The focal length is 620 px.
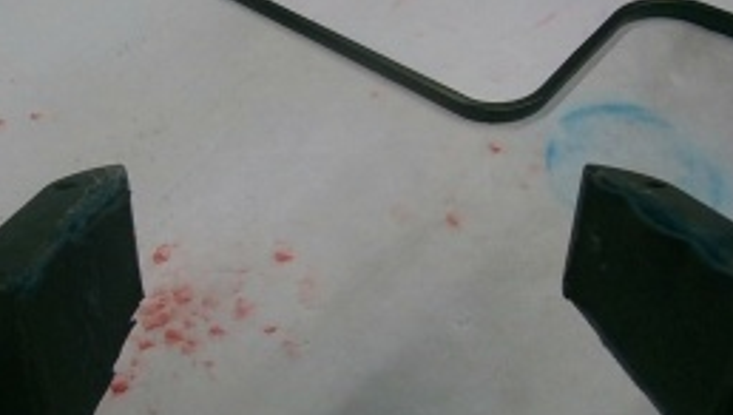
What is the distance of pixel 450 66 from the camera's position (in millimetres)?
198

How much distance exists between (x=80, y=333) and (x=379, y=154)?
0.112 m

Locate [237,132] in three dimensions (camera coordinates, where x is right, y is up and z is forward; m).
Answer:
(-0.040, 0.023, 0.188)

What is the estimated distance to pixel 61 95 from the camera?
0.657ft

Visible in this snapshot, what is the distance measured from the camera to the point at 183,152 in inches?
7.22

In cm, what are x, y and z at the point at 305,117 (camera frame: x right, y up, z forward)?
(-1.9, 2.7, 19.1)

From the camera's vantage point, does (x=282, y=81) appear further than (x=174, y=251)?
Yes

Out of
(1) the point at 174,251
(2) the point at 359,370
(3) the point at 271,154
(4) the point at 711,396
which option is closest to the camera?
(4) the point at 711,396

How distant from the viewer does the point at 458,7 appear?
8.54 inches

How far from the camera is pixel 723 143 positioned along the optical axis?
0.593ft

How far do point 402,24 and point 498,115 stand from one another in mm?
51

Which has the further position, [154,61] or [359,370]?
[154,61]

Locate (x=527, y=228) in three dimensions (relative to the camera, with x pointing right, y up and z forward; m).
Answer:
(0.041, -0.006, 0.164)

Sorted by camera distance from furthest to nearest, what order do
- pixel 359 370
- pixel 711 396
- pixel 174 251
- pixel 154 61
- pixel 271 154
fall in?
pixel 154 61
pixel 271 154
pixel 174 251
pixel 359 370
pixel 711 396

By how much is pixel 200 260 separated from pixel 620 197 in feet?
0.342

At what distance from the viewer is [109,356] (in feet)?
0.300

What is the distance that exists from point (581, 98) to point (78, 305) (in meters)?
0.159

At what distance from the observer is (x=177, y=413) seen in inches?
5.26

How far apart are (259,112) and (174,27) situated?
0.058m

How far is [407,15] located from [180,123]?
0.279ft

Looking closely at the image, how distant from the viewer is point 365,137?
185 mm

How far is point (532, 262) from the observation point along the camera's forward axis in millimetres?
157

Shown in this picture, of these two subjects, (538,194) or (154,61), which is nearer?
(538,194)
